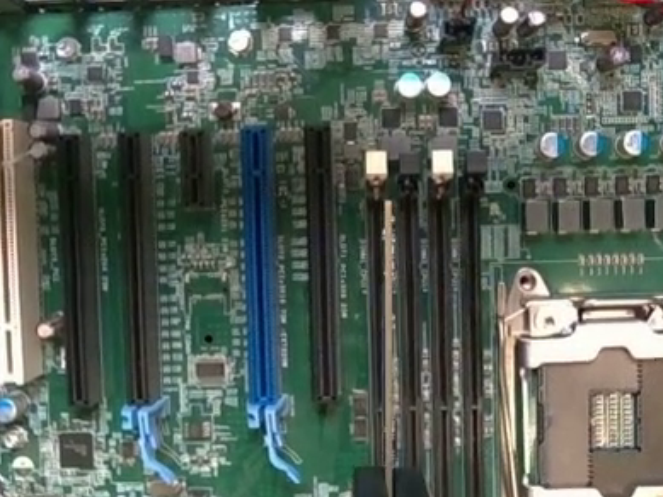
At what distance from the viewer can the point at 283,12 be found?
0.732 feet

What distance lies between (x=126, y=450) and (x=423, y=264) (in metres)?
0.120

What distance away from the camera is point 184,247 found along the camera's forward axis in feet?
0.747

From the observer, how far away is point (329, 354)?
223mm

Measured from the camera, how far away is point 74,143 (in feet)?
0.719

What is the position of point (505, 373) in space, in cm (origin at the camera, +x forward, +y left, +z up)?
(21.7, -5.6, -4.0)

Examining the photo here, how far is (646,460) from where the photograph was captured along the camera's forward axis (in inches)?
8.75

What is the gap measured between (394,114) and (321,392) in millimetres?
95

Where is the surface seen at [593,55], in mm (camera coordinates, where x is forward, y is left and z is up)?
(219, -87, 64)

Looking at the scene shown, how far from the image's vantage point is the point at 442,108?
0.729 feet

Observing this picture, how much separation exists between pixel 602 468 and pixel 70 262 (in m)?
0.190

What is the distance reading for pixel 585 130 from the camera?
0.724 feet

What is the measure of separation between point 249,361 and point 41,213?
0.284 feet

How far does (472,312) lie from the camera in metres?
0.222

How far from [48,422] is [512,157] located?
0.182m

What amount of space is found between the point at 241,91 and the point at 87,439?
0.130 metres

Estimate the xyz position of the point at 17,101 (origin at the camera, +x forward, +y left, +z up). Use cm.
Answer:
(22.7, 10.6, 5.0)

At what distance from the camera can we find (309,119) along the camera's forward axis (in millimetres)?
224
